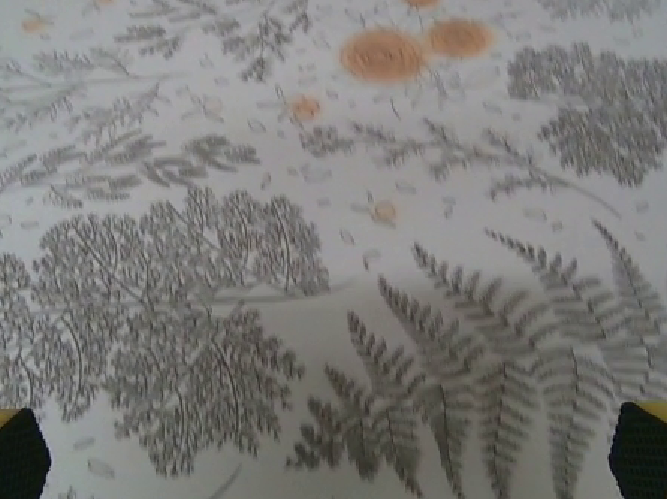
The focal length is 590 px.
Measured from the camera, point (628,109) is 26.4 centimeters away.
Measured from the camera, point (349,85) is 26.9 centimeters away.
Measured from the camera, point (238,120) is 25.6 centimeters away.
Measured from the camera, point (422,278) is 21.4 centimeters away.
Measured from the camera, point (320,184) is 23.7 centimeters away.
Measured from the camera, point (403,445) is 18.3 centimeters away.
